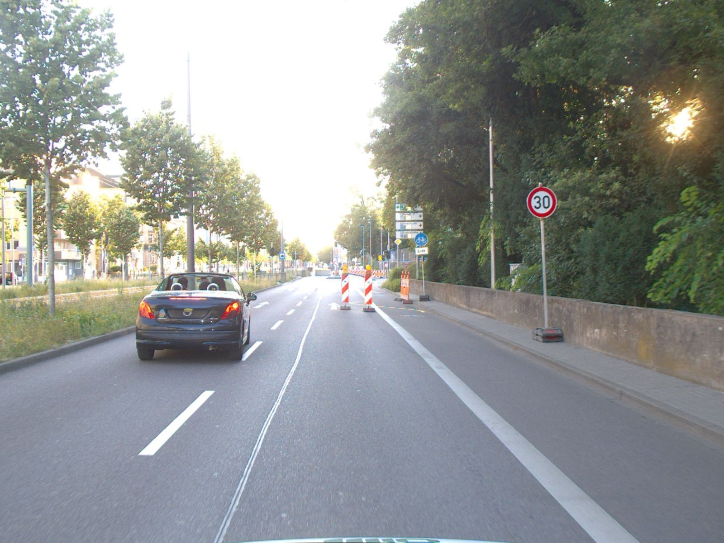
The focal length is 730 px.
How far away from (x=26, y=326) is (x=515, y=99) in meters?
14.0

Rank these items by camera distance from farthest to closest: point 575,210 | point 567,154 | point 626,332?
1. point 567,154
2. point 575,210
3. point 626,332

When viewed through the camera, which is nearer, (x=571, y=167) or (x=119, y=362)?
(x=119, y=362)

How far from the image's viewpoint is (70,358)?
11828 millimetres

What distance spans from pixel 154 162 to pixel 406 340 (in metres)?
13.4

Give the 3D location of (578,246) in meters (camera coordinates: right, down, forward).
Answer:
(4.48, -0.49, 15.25)

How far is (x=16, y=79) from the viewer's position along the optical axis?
48.0 ft

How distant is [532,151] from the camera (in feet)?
63.9

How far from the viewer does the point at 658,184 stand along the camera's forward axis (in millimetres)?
11791

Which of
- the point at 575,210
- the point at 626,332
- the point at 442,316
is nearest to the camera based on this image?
the point at 626,332

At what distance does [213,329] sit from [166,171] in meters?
15.6

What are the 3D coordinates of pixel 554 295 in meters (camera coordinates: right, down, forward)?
(4.60, 0.55, 17.54)

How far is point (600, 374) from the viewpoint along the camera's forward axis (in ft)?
32.9

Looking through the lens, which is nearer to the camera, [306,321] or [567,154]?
[567,154]

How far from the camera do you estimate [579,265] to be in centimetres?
1670

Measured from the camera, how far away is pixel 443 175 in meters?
28.8

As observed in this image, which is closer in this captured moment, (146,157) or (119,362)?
(119,362)

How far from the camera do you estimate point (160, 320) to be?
10.9 meters

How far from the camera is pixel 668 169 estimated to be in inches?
436

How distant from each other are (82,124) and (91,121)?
19cm

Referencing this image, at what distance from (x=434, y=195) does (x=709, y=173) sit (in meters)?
17.8

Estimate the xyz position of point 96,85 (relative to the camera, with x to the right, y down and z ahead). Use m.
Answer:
(-5.33, -3.56, 14.53)

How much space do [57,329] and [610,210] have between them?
1207 centimetres
